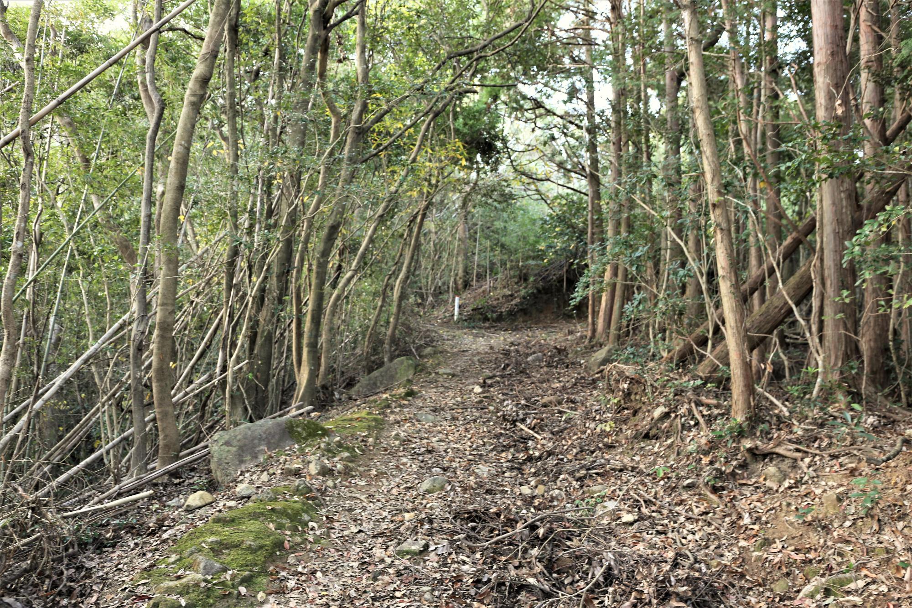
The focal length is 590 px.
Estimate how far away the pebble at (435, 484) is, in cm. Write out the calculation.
Opposite edges: (418, 489), (448, 480)
True size ≈ 29.6 cm
Apparent size = √((448 − 418)² + (489 − 480)²) = 31 px
Distance = focal length × true size ÷ apparent size = 590 × 29.6 ÷ 31 = 563.4 cm
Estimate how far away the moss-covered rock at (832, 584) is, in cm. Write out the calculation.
Opposite edges: (801, 590), (859, 578)
True size ≈ 36.8 cm
Apparent size = √((859 − 801)² + (590 − 578)²) = 59 px
Distance = focal length × true size ÷ apparent size = 590 × 36.8 ÷ 59 = 368.0 cm
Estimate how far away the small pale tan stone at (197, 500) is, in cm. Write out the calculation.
Opposite edges: (182, 508), (213, 495)
True size ≈ 28.8 cm
Apparent size = √((213 − 182)² + (508 − 495)²) = 34 px
Distance = focal length × true size ÷ apparent size = 590 × 28.8 ÷ 34 = 499.8 cm
